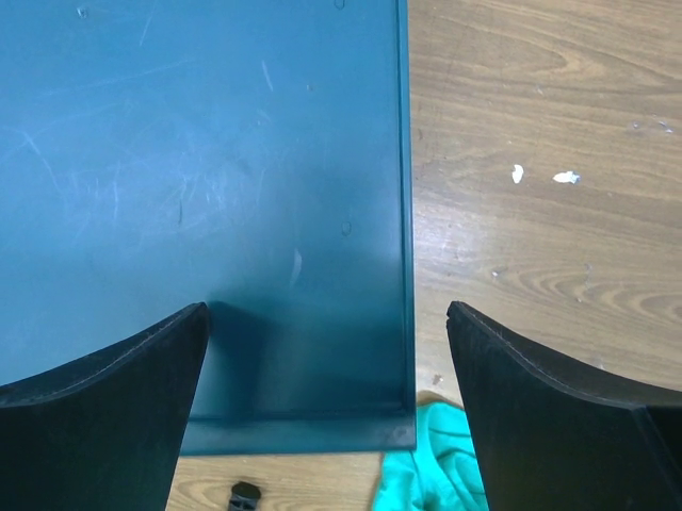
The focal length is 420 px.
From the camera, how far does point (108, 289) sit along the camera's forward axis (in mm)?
154

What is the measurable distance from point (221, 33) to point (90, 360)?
0.386 ft

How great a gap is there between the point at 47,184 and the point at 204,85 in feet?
0.224

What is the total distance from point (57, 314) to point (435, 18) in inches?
11.78

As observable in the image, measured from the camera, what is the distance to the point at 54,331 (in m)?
0.155

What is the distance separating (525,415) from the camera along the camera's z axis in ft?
0.283

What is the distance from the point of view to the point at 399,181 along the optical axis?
151 mm

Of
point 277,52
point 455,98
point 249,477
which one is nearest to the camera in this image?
point 277,52

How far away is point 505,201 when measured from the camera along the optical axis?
0.309m

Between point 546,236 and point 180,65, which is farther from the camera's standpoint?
point 546,236

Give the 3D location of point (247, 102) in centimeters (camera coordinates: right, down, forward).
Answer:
(-3.5, -5.6, 15.0)

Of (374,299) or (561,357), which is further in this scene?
(374,299)

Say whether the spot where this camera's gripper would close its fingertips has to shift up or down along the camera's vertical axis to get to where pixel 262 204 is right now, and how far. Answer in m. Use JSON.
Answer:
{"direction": "up", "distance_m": 0.039}

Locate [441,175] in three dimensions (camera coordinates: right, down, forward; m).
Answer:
(0.072, -0.061, 0.308)

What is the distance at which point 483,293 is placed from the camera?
314 millimetres

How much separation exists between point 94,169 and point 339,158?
90 mm

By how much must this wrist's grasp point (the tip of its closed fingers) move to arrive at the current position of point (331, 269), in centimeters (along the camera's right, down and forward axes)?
(0.2, -1.5, 0.4)

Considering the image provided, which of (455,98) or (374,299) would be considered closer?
(374,299)

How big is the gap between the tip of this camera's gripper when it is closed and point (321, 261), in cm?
1.9

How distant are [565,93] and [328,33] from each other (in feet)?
0.764

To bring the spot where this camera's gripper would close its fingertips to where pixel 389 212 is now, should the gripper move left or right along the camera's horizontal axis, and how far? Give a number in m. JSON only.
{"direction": "right", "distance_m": 0.022}

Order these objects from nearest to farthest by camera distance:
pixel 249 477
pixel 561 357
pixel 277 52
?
pixel 561 357
pixel 277 52
pixel 249 477

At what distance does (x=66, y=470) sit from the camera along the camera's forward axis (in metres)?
0.074

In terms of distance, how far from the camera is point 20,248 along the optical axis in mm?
153

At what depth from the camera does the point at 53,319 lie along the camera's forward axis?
0.155 meters

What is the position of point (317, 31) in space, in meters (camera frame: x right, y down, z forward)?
(-0.010, -0.081, 0.148)

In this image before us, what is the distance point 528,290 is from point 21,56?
0.318 metres
